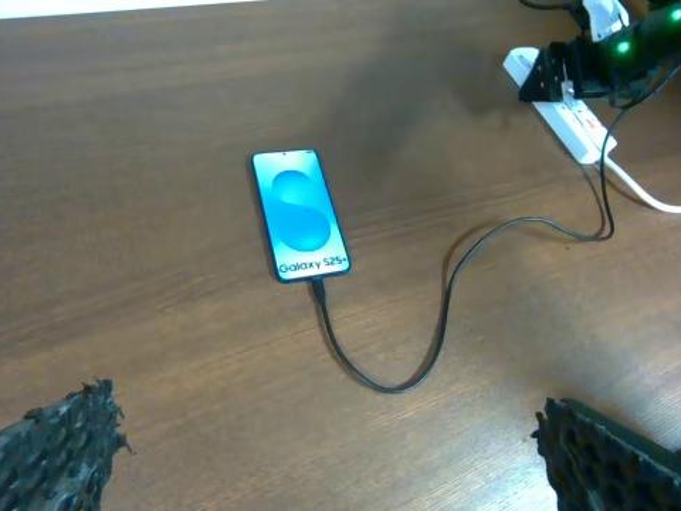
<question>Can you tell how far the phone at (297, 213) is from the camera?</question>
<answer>483 mm</answer>
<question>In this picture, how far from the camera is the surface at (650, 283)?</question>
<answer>554 mm</answer>
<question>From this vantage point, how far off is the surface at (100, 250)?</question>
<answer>426 mm</answer>
